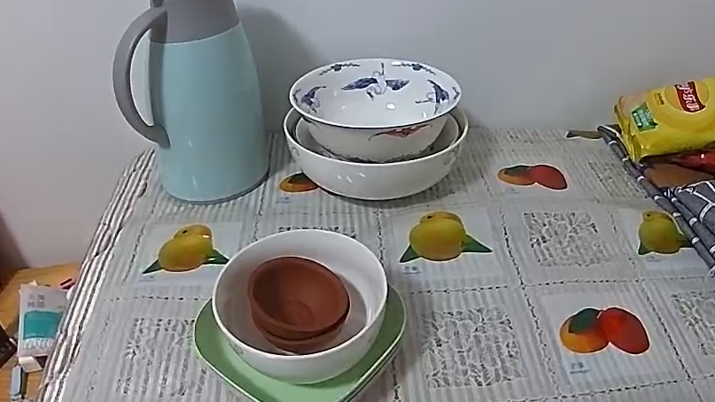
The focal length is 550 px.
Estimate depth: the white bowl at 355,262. About 39.9 cm.
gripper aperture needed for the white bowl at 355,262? About 12.0 cm.
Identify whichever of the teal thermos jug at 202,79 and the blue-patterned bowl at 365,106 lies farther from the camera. The blue-patterned bowl.
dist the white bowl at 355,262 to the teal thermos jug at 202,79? About 25.0 cm.
